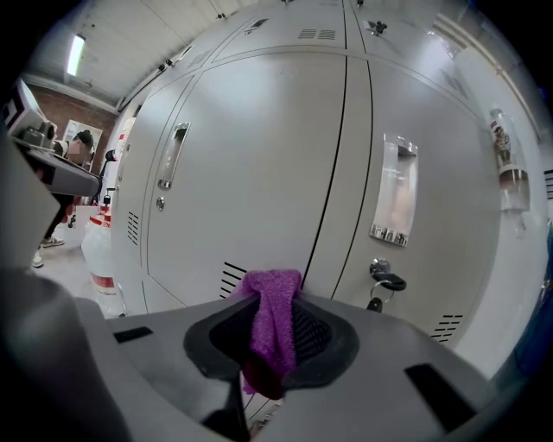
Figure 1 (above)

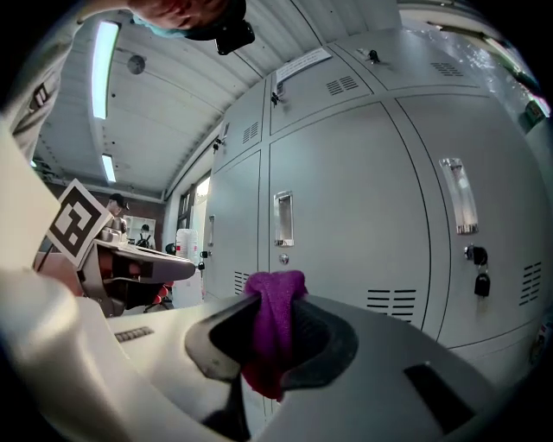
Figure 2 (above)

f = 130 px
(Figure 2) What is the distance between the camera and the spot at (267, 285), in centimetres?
Approximately 9.4 centimeters.
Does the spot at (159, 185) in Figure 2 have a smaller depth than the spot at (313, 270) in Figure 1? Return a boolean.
False
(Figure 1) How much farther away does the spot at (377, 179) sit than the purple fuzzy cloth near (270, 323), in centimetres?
Approximately 2.1 centimeters.
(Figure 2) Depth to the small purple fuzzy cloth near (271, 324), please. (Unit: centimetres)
Approximately 7.6 centimeters.
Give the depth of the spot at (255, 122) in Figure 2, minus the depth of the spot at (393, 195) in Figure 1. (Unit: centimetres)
26.9 centimeters.
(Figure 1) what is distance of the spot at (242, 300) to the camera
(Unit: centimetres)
Approximately 8.4 centimeters.
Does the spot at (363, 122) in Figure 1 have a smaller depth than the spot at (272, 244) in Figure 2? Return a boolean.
True
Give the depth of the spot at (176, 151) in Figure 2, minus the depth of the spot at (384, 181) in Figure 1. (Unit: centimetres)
182.8 centimeters.
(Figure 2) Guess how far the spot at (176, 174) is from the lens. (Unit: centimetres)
Approximately 261.4 centimeters.
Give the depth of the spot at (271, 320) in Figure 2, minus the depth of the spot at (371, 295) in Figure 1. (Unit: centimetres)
-2.1 centimeters.
